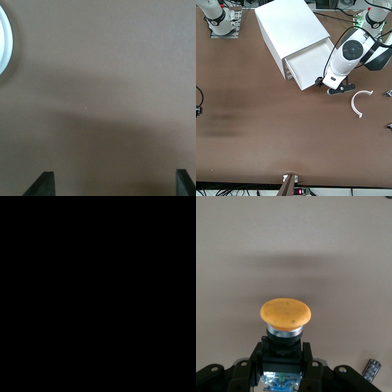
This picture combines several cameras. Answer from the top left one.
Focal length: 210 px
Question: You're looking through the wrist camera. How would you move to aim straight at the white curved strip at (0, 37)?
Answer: Left: 6.7 inches and up: 5.3 inches.

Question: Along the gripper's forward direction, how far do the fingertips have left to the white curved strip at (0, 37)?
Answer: ~5.3 inches.

